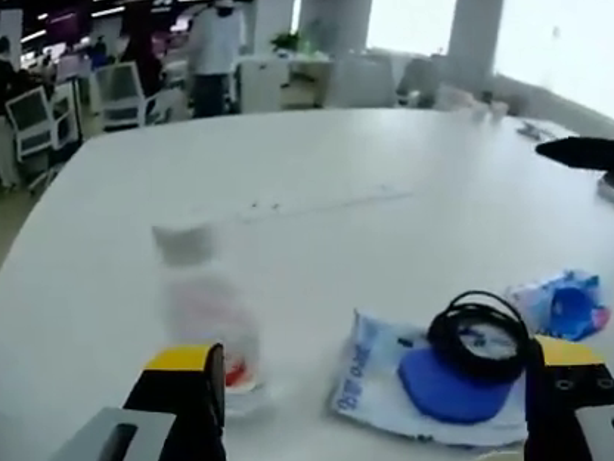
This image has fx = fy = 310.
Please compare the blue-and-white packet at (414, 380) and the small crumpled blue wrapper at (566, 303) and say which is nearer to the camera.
The blue-and-white packet.
